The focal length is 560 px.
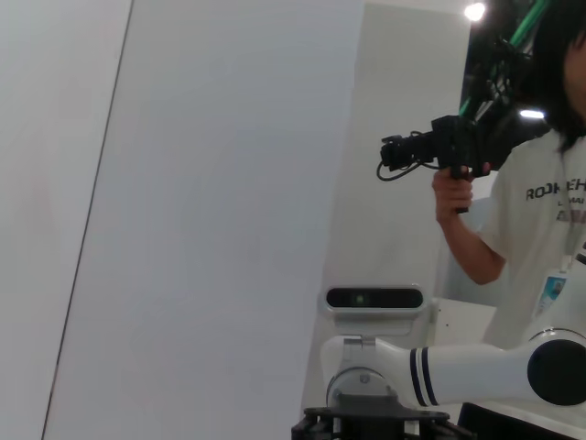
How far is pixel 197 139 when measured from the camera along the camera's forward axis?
3.150 ft

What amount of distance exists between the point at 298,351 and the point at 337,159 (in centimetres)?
33.1

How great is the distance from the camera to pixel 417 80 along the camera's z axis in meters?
2.030

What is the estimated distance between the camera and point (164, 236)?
930mm

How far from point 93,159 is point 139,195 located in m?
0.092

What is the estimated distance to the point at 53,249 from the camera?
816 millimetres

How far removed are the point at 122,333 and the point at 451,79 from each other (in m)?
1.561

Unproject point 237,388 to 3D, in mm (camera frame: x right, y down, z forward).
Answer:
(-78, 261, 882)

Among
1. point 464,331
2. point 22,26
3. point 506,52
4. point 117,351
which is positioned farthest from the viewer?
point 464,331

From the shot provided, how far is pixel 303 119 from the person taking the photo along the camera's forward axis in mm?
974

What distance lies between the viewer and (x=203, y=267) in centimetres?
92.5

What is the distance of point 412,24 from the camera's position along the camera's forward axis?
6.750ft

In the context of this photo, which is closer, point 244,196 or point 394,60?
point 244,196

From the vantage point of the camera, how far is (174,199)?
0.941m

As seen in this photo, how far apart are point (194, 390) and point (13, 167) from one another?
0.425m

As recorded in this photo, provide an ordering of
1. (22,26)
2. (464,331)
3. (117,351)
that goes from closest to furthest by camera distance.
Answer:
(22,26) → (117,351) → (464,331)

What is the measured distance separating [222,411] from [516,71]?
102.4 cm

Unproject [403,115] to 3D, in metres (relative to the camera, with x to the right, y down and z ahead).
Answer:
(0.419, -0.388, 2.016)

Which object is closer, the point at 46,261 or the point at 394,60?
the point at 46,261

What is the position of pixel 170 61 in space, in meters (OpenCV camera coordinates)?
(-0.201, -0.279, 0.973)

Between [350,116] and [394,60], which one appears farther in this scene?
[394,60]

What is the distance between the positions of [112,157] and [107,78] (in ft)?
0.420

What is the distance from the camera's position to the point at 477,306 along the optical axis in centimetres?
181.0
